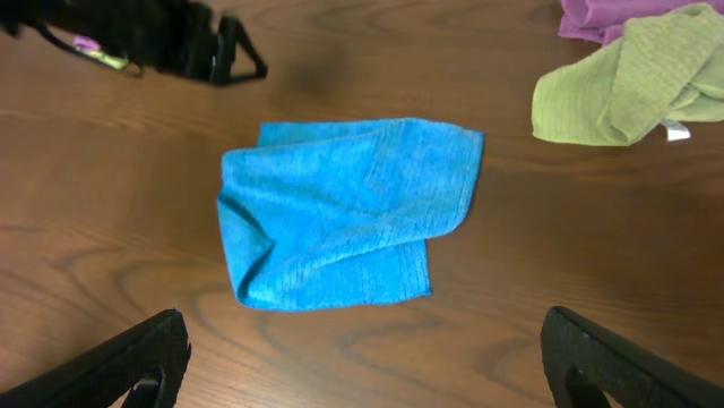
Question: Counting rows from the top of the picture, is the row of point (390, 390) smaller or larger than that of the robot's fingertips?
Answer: larger

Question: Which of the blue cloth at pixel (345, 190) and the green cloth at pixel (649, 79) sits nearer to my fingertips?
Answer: the blue cloth

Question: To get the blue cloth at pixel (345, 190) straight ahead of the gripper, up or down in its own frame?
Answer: down

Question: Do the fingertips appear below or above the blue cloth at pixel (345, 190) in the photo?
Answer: below

